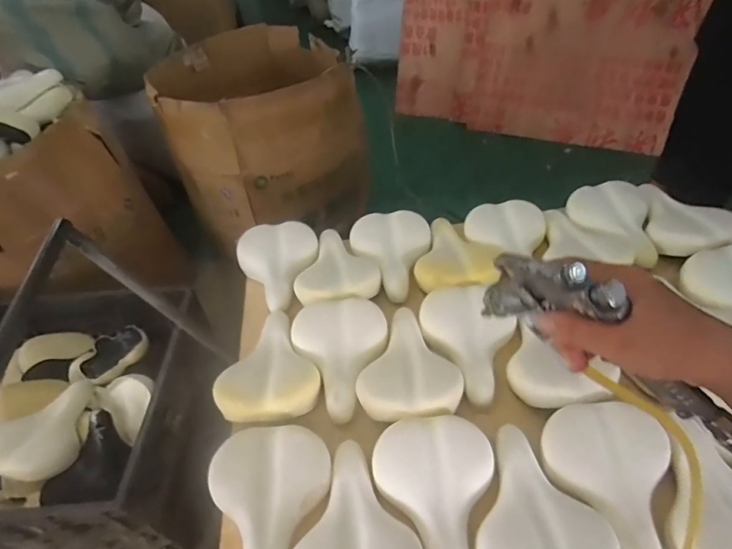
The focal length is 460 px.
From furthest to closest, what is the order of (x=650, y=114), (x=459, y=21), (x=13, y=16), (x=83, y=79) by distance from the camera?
(x=459, y=21), (x=650, y=114), (x=83, y=79), (x=13, y=16)

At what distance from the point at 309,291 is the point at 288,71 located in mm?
1128

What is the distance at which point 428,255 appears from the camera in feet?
3.41

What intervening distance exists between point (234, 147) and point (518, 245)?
89.6 centimetres

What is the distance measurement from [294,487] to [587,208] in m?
0.87

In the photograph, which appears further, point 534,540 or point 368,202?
point 368,202

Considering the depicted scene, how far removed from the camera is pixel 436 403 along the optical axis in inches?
30.26

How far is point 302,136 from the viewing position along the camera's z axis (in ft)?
4.86

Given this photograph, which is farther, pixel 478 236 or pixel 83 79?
pixel 83 79

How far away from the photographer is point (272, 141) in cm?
145.2

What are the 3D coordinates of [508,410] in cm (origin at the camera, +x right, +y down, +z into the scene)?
(25.3, 24.2, 80.6)

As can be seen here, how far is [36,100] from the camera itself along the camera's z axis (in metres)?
1.48

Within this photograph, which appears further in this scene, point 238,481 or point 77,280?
point 77,280

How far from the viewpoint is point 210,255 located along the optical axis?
1.93 metres

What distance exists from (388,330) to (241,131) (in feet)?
2.72

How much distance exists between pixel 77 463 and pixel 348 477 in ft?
2.35

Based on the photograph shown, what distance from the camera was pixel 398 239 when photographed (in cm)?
105.8

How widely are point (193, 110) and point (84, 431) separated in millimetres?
919

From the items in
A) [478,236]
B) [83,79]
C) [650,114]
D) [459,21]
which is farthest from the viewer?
[459,21]

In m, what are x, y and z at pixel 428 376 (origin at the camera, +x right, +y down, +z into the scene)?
(0.110, 0.178, 0.799)

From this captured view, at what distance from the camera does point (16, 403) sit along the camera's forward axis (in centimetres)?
117.8

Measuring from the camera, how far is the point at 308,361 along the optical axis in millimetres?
875

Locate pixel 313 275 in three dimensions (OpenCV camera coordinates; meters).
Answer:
(-0.110, 0.001, 0.976)
